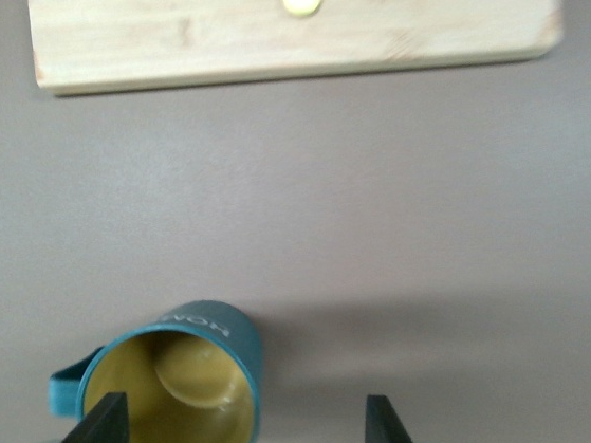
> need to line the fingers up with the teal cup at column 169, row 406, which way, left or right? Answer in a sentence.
To line up with the teal cup at column 169, row 406, the gripper must shift left.
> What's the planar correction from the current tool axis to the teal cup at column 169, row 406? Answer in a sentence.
Move the gripper 6.1 centimeters to the left and 5.3 centimeters down.
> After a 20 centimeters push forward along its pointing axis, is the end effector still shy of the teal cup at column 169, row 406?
no
